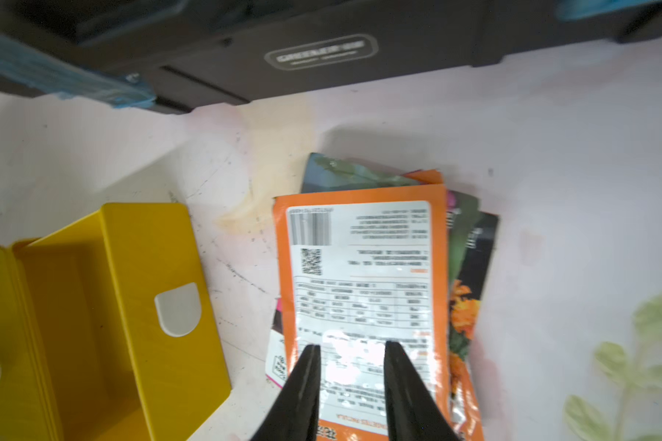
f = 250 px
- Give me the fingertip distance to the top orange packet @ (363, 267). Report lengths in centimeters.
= 6.7
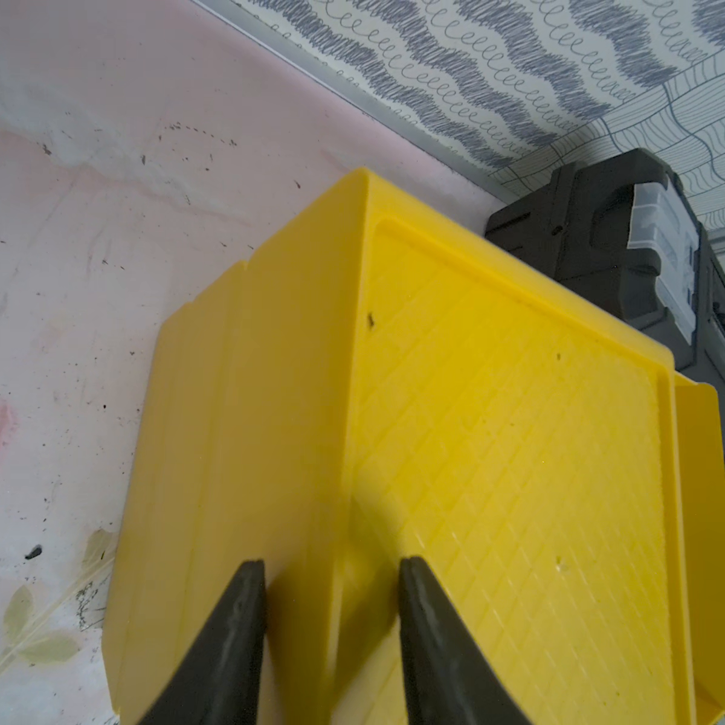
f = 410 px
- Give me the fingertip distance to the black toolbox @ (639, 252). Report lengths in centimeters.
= 36.8
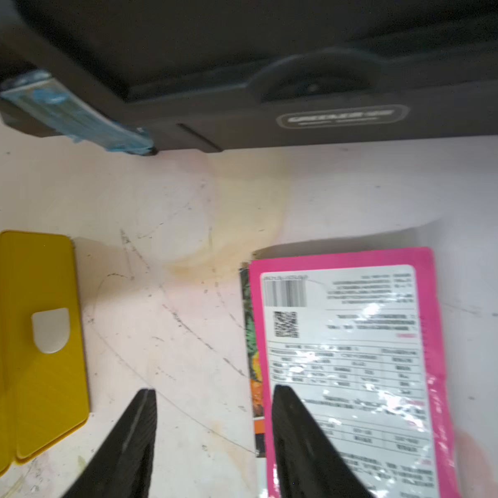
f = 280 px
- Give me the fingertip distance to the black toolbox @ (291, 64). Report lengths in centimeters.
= 11.4
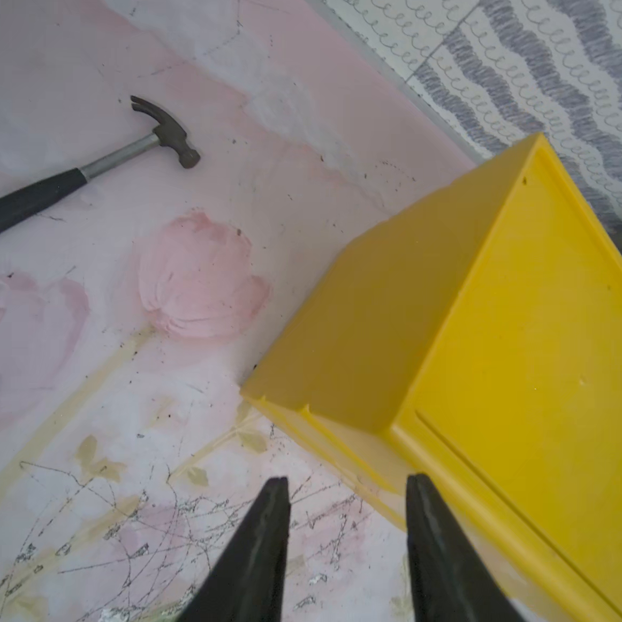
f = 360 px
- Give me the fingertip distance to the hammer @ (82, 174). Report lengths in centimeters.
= 31.6
